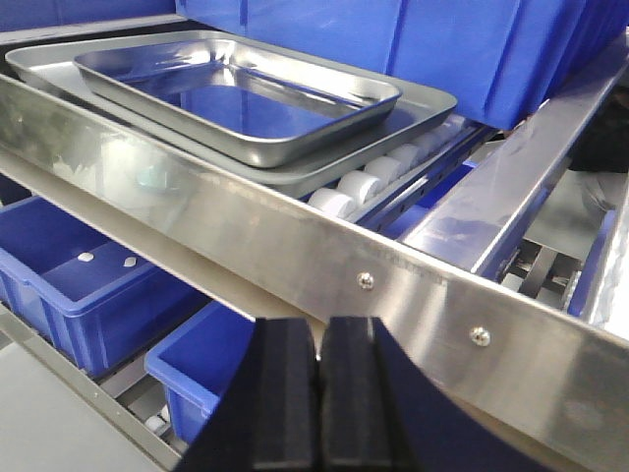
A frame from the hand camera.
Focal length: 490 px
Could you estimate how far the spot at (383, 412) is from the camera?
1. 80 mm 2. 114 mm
1.
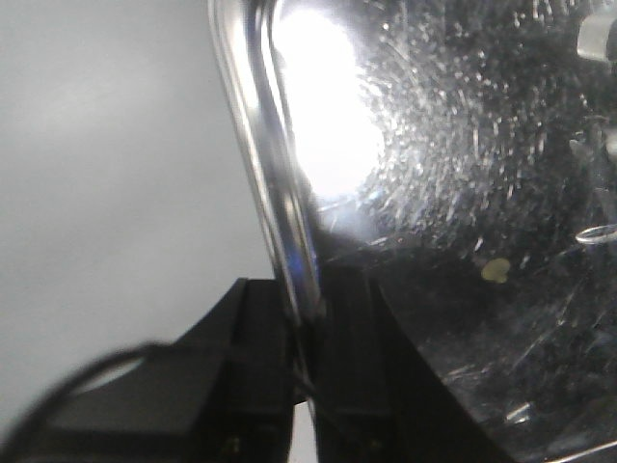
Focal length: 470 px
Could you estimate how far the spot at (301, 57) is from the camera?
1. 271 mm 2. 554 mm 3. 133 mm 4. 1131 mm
3.
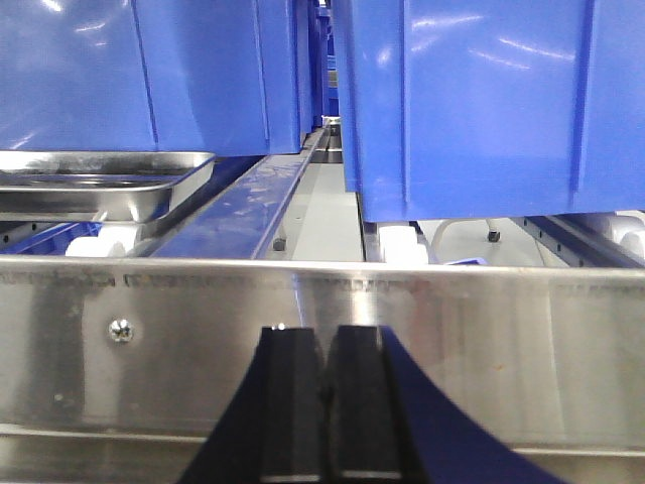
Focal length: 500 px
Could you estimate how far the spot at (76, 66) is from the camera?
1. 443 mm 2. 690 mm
1.
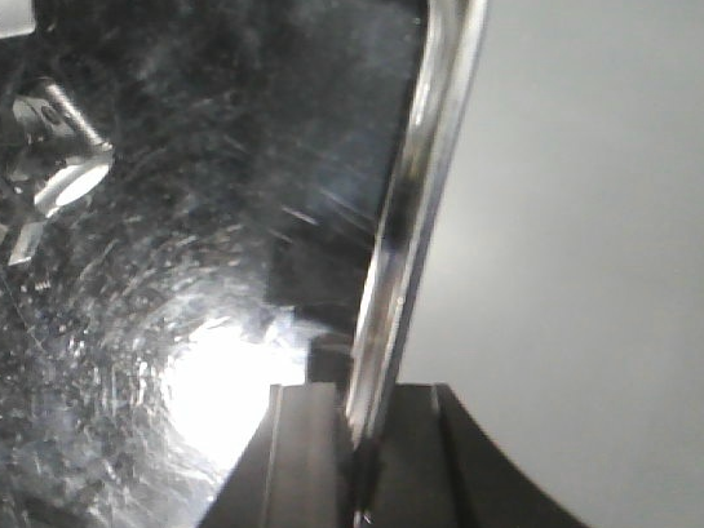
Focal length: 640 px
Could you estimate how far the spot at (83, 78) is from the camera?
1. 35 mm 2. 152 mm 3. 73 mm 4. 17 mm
2.
